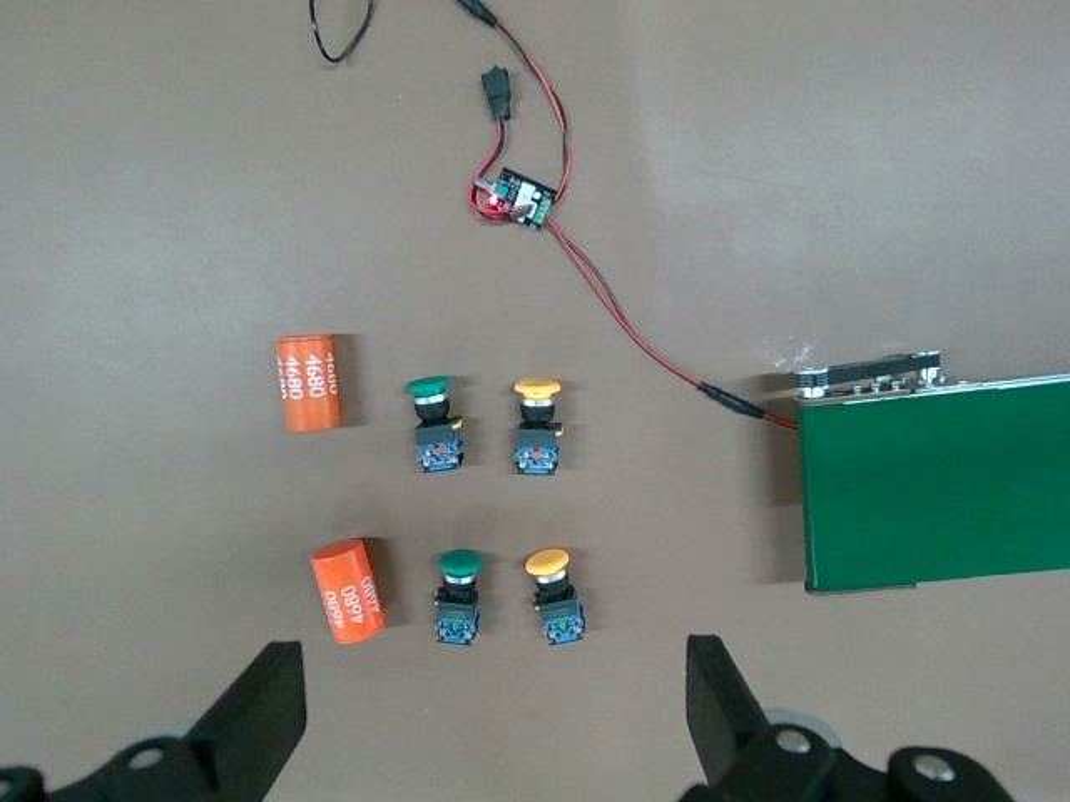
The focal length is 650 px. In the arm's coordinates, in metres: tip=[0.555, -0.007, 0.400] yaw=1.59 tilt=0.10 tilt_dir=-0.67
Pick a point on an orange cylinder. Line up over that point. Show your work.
Orange cylinder: at (306, 355)
Going straight down, the gripper lands at: (558, 401)
Error right in the picture ~ -0.204 m
Error up in the picture ~ 0.048 m
Picture right, in the arm's axes = (cos(yaw), sin(yaw)) = (cos(1.59), sin(1.59)) = (-0.019, 1.000)
Picture up, in the arm's axes = (-sin(yaw), cos(yaw)) = (-1.000, -0.019)
Move = error right * picture right + error up * picture up = -0.204 * (-0.019, 1.000) + 0.048 * (-1.000, -0.019) = (-0.044, -0.205) m
Target = tip + move = (0.555, -0.007) + (-0.044, -0.205) = (0.511, -0.212) m
Length of the move = sqrt((-0.044)**2 + (-0.205)**2) = 0.210 m
Lined up before moving (within 0.02 m)? 0.210 >= 0.02, so no
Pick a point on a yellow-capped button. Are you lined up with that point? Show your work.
Yellow-capped button: at (544, 563)
Going straight down, the gripper lands at: (558, 401)
Error right in the picture ~ -0.014 m
Error up in the picture ~ -0.139 m
Picture right, in the arm's axes = (cos(yaw), sin(yaw)) = (cos(1.59), sin(1.59)) = (-0.019, 1.000)
Picture up, in the arm's axes = (-sin(yaw), cos(yaw)) = (-1.000, -0.019)
Move = error right * picture right + error up * picture up = -0.014 * (-0.019, 1.000) + (-0.139) * (-1.000, -0.019) = (0.139, -0.011) m
Target = tip + move = (0.555, -0.007) + (0.139, -0.011) = (0.694, -0.018) m
Length of the move = sqrt(0.139**2 + (-0.011)**2) = 0.139 m
Lined up (within 0.02 m)? 0.139 >= 0.02, so no
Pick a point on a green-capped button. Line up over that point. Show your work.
Green-capped button: at (458, 563)
Going straight down, the gripper lands at: (558, 401)
Error right in the picture ~ -0.089 m
Error up in the picture ~ -0.139 m
Picture right, in the arm's axes = (cos(yaw), sin(yaw)) = (cos(1.59), sin(1.59)) = (-0.019, 1.000)
Picture up, in the arm's axes = (-sin(yaw), cos(yaw)) = (-1.000, -0.019)
Move = error right * picture right + error up * picture up = -0.089 * (-0.019, 1.000) + (-0.139) * (-1.000, -0.019) = (0.141, -0.086) m
Target = tip + move = (0.555, -0.007) + (0.141, -0.086) = (0.696, -0.093) m
Length of the move = sqrt(0.141**2 + (-0.086)**2) = 0.165 m
Lined up before moving (within 0.02 m)? 0.165 >= 0.02, so no
